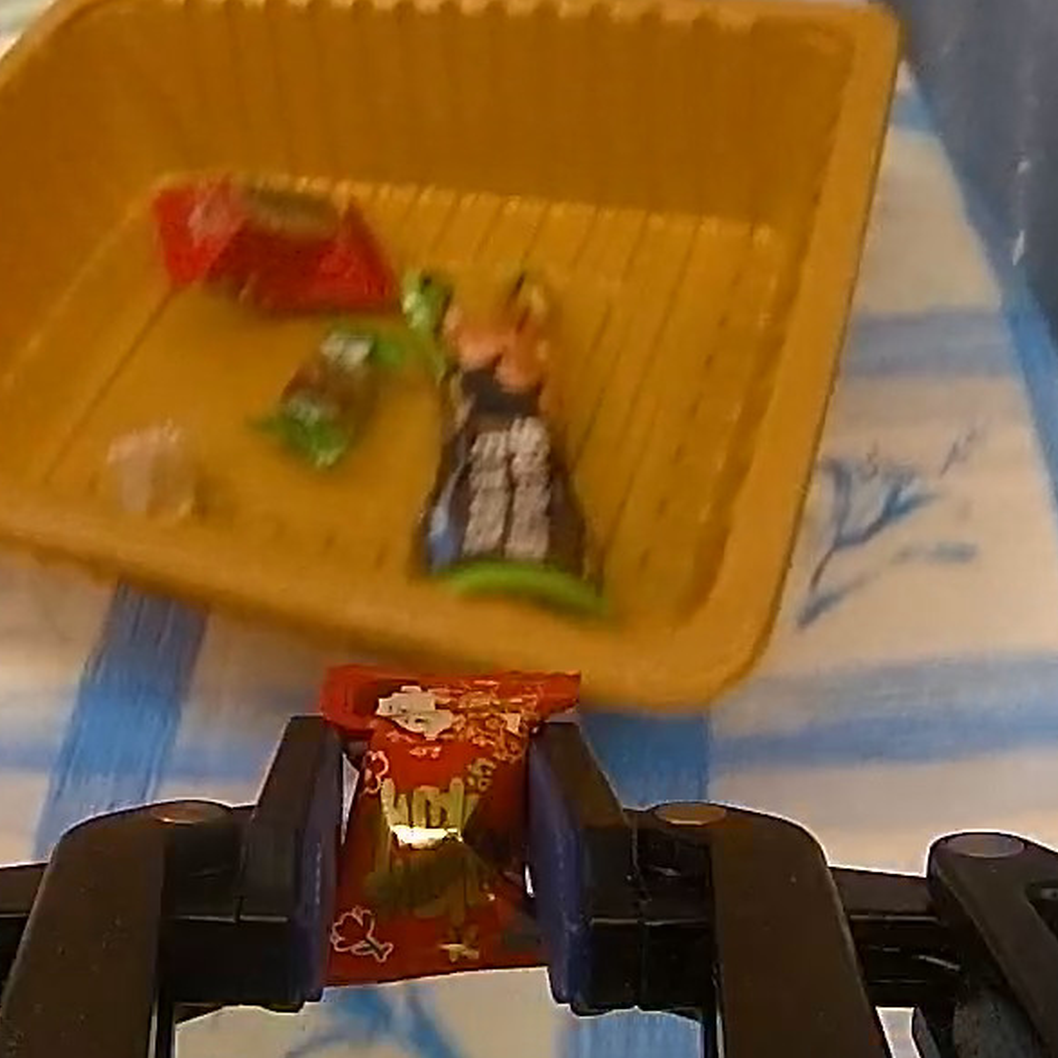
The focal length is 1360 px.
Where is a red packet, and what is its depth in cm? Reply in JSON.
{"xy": [430, 872], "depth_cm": 13.3}
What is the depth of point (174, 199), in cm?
39.0
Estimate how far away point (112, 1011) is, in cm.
6.9
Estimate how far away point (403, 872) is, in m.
0.13
